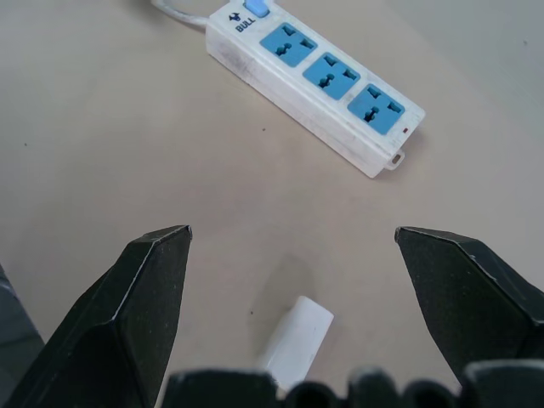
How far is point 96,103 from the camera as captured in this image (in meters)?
0.24

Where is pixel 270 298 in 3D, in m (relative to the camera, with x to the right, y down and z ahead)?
(0.002, 0.060, 0.213)

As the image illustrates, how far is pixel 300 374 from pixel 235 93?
20.5 cm

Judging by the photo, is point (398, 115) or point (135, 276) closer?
point (135, 276)

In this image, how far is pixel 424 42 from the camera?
0.33 metres

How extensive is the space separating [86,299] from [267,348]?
0.516 feet

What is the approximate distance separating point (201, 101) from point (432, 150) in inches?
7.64

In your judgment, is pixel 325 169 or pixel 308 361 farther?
pixel 325 169

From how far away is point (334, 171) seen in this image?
0.26m

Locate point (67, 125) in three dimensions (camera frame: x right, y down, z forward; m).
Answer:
(-0.140, -0.054, 0.232)

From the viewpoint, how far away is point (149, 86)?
0.26 metres

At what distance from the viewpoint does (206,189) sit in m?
0.23

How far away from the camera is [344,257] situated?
0.759ft

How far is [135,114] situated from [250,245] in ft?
0.42

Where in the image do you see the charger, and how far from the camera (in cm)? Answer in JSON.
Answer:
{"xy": [295, 337], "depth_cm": 17.6}

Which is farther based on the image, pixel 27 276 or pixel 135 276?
pixel 27 276

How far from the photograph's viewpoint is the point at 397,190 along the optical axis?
260 mm

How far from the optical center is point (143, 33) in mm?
273
